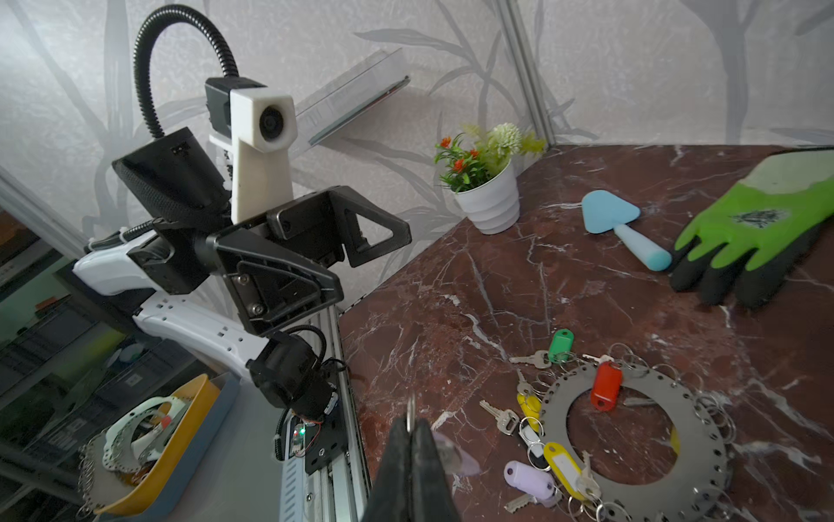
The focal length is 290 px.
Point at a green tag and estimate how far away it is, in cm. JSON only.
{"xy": [560, 344], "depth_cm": 36.8}
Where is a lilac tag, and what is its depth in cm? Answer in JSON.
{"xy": [528, 480], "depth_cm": 28.6}
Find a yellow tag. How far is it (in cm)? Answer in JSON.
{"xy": [561, 459], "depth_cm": 27.6}
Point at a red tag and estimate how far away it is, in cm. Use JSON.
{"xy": [606, 390], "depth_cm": 30.0}
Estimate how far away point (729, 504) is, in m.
0.22
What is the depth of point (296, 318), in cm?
18.3
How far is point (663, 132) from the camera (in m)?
0.56
